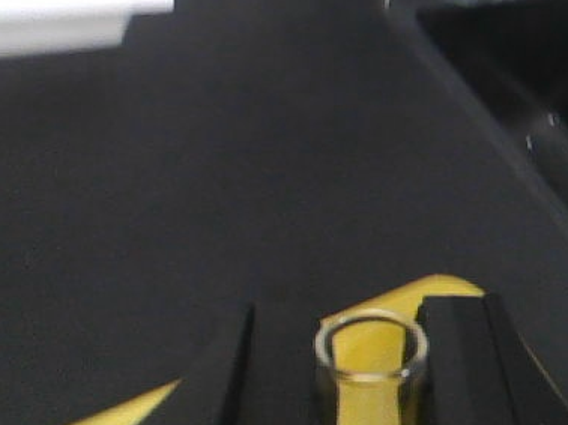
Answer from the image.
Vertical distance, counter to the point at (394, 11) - 0 cm
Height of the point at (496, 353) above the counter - 26 cm
